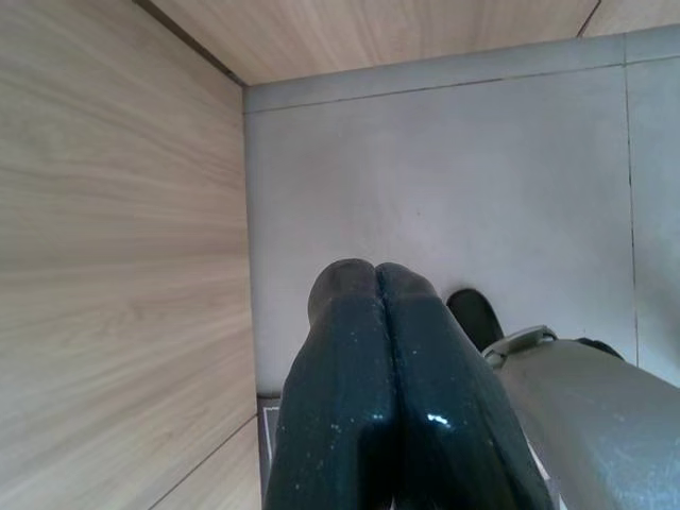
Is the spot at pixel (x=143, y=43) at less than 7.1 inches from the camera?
No.
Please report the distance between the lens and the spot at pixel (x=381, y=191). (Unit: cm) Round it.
66
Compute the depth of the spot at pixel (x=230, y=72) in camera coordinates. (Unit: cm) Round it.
62
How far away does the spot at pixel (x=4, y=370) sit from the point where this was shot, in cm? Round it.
29
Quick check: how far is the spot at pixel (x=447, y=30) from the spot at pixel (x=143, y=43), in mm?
350
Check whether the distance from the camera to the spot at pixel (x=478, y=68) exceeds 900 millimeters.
No.
